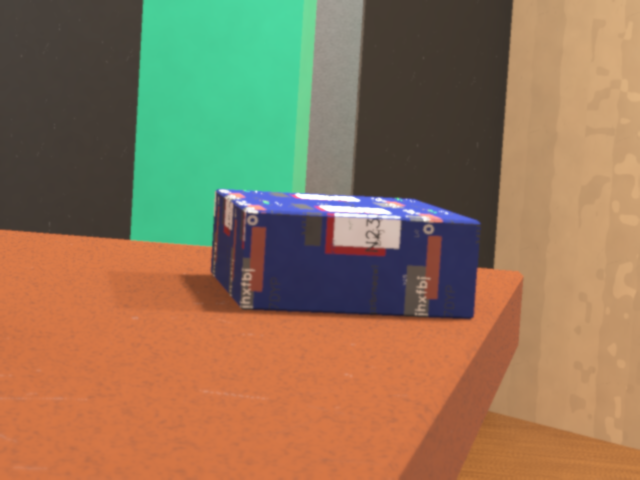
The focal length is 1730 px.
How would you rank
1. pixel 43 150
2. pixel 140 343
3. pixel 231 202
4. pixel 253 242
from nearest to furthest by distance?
pixel 140 343, pixel 253 242, pixel 231 202, pixel 43 150

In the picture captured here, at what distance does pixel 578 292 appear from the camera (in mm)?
4187

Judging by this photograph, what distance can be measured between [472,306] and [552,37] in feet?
12.555

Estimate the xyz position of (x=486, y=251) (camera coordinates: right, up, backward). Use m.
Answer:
(0.423, -0.029, -4.385)

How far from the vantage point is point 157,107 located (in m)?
2.296

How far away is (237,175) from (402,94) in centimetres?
190.6

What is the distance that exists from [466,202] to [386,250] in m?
3.850

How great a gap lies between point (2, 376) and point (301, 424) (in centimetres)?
6.9

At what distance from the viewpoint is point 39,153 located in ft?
11.591

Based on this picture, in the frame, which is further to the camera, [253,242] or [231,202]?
[231,202]

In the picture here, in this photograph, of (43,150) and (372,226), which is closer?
(372,226)

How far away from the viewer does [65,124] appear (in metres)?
3.564

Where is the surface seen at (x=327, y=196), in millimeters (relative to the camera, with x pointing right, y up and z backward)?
(2, 14, -563)

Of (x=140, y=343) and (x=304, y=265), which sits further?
(x=304, y=265)

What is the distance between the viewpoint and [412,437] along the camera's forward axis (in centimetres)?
32.1

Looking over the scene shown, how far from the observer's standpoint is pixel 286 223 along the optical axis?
48.3 cm

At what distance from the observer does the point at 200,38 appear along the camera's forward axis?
2.279m

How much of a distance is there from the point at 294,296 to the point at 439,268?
0.139ft

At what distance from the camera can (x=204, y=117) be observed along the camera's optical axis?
2286 millimetres

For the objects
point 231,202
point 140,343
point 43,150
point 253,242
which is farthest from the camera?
point 43,150

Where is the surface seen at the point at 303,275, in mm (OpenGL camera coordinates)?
(-5, -10, -485)

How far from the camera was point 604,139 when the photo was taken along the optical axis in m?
4.121

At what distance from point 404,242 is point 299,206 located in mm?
36
